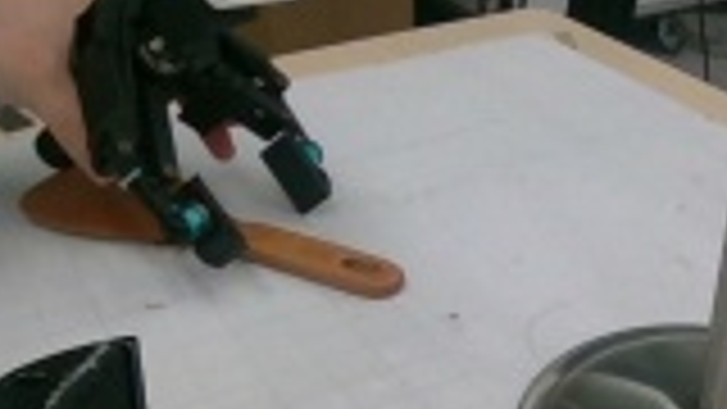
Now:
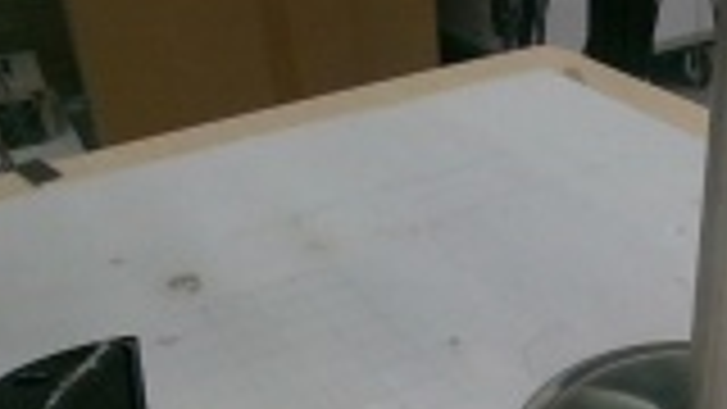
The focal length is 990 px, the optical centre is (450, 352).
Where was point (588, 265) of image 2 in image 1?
[589, 242]
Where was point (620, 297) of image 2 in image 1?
[622, 276]
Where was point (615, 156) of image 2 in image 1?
[613, 128]
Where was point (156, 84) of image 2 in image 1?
hidden
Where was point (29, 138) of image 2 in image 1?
out of view
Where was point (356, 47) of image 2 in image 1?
out of view
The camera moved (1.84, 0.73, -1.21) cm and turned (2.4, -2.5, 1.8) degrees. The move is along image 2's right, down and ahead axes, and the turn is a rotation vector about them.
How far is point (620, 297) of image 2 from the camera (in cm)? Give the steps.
Same point in image 1: (622, 276)
Lens distortion: small
With the camera's turn undone = (622, 276) rotated by (-2.4, 2.5, -1.8) degrees = (665, 311)
Shift in x = 665 − 620 = 45 px
Pixels from centre = 665 − 450 = 215 px
Depth = (focal length × move right − pixels from centre × move ahead) / shift = (990 × 1.84 − 215 × (-1.21)) / 45 = (1821.6 − (-260.15)) / 45 = 2081.75 / 45 = 46.3 cm
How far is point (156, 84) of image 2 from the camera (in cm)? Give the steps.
Same point in image 1: hidden, so can't triangulate
Estimated depth ≈ 218.3 cm
